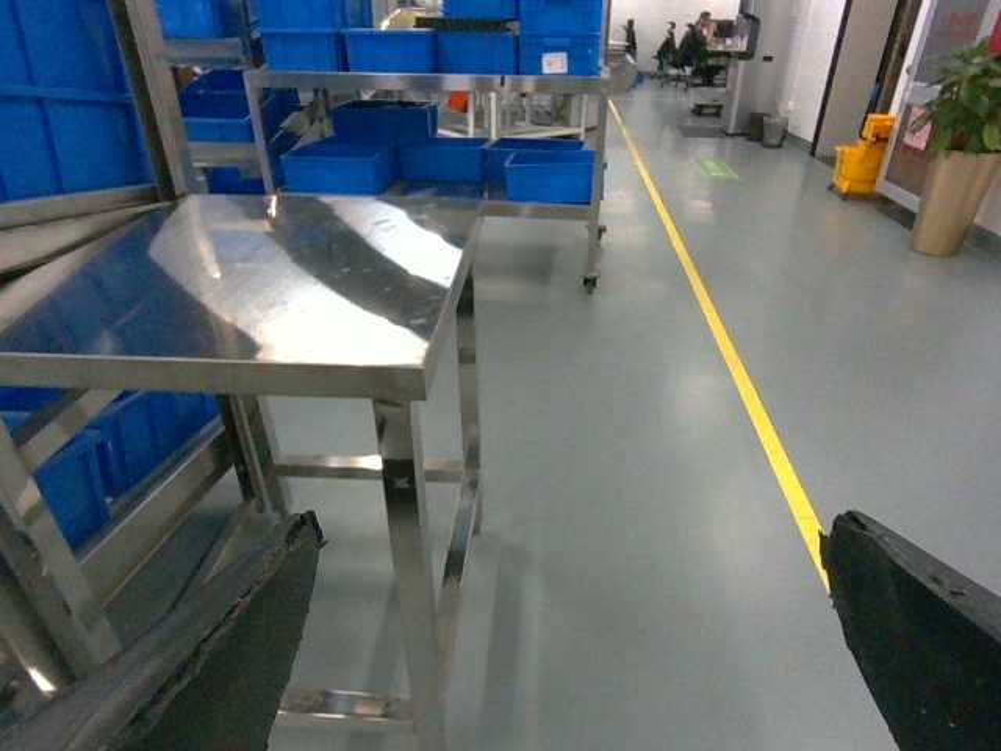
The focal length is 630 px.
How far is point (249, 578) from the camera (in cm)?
8.1
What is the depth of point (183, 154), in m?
1.11
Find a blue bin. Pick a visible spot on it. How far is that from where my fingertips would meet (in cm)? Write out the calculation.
Where the fingertips would meet: pixel (568, 531), depth: about 10.1 cm
Blue bin: pixel (412, 50), depth: about 249.1 cm
Forward = object depth - fingertip depth = 249.1 - 10.1 = 239.0 cm
Right of the fingertips: about -40.6 cm
Down from the fingertips: about -137.1 cm
Distance = sqrt(forward^2 + right^2 + down^2) = sqrt(239.0^2 + (-40.6)^2 + (-137.1)^2) = 278.5 cm
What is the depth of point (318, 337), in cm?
63.9
